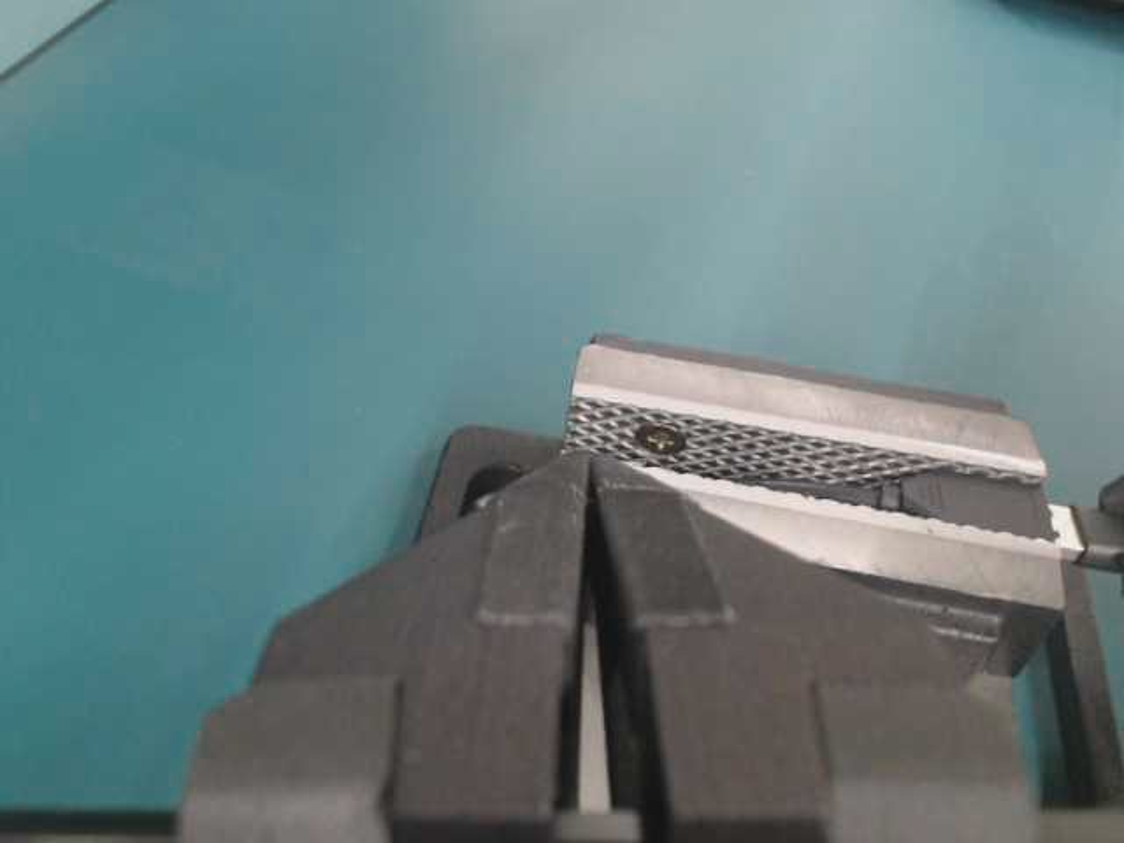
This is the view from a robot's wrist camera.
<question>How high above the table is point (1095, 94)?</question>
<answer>It's 0.000 metres up.</answer>
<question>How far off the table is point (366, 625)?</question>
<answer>Its height is 0.164 metres.</answer>
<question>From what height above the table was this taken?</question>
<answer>The camera is at 0.232 metres.</answer>
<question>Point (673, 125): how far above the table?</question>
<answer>It's 0.000 metres up.</answer>
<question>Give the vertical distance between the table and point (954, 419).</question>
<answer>Its height is 0.057 metres.</answer>
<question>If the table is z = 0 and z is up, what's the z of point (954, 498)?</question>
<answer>It's 0.054 metres up.</answer>
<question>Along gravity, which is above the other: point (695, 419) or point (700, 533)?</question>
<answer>Point (700, 533) is higher.</answer>
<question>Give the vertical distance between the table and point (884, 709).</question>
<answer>Its height is 0.174 metres.</answer>
